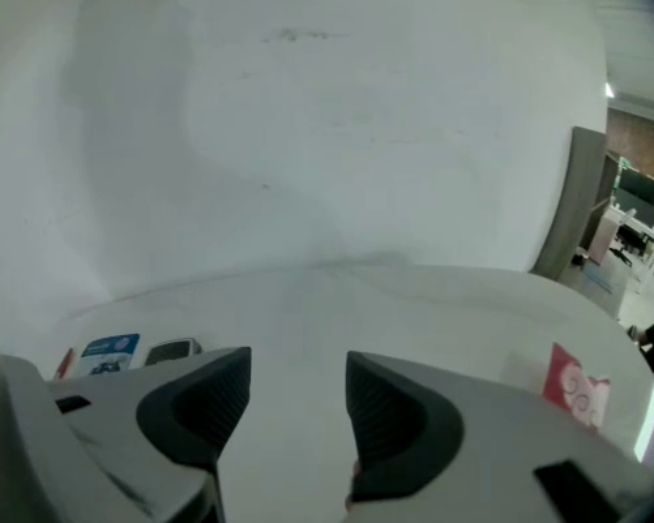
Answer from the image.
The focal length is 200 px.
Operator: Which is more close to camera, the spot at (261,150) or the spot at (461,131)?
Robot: the spot at (261,150)
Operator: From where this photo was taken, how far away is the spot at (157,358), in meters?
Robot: 0.152m
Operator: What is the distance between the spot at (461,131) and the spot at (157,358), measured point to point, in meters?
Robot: 0.501m
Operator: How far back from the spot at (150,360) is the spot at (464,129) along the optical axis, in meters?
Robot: 0.095m
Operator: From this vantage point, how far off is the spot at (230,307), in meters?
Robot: 0.239m
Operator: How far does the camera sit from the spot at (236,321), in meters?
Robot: 0.220m
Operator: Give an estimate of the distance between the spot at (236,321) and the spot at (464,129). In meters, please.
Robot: 0.427m
